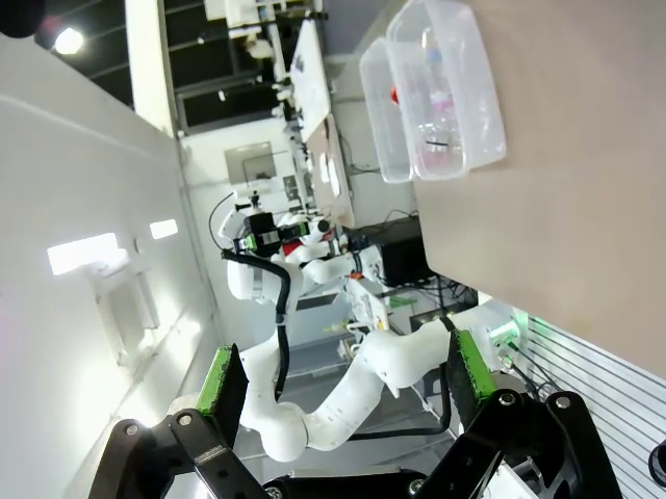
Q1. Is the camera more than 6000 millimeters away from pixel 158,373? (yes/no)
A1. No.

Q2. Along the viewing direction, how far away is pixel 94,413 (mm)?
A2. 2093 millimeters.

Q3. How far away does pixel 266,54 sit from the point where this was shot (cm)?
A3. 439 centimeters.

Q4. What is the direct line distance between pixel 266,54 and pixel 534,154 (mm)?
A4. 4742 millimeters.

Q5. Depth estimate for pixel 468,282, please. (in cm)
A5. 85 centimeters.

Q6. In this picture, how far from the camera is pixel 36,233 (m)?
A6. 1.93 meters.

